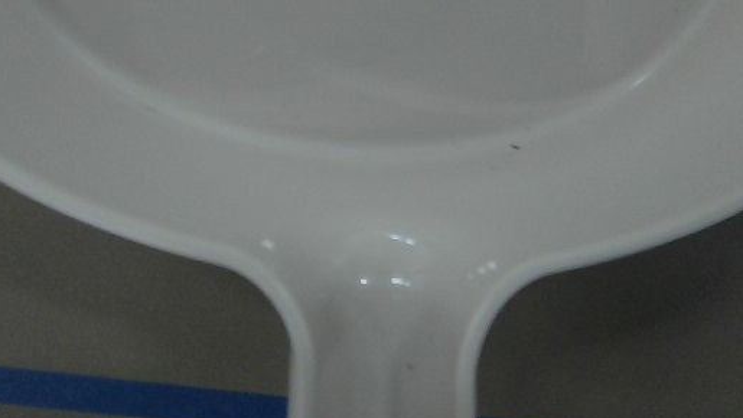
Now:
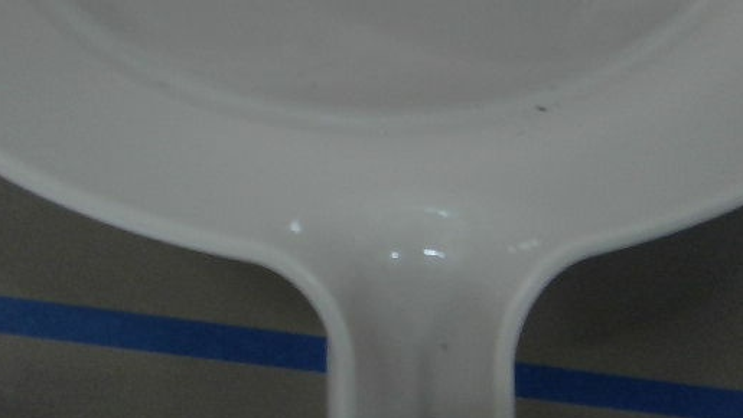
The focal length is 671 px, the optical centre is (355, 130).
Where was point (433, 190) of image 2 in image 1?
[392, 270]
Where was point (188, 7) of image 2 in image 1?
[153, 81]
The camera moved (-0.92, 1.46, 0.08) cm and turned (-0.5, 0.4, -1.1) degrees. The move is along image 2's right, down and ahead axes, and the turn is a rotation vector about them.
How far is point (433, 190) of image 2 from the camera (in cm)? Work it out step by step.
In image 1: (392, 270)
Lens distortion: small
Without the rotation = (392, 270) rotated by (0.5, -0.4, 1.1) degrees = (385, 264)
Disparity in y = 264 - 190 = 74 px
Pixels from centre = 264 - 130 = 134 px
Depth = (focal length * move down - pixels from centre * move ahead) / disparity = (671 * 1.46 - 134 * 0.08) / 74 = (979.66 - 10.72) / 74 = 968.94 / 74 = 13.1 cm
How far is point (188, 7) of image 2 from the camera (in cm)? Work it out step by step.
In image 1: (153, 81)
Lens distortion: small
Without the rotation = (153, 81) rotated by (0.5, -0.4, 1.1) degrees = (149, 71)
Disparity in y = 71 - 7 = 64 px
Pixels from centre = 71 - 130 = -59 px
Depth = (focal length * move down - pixels from centre * move ahead) / disparity = (671 * 1.46 - (-59) * 0.08) / 64 = (979.66 - (-4.72)) / 64 = 984.38 / 64 = 15.4 cm
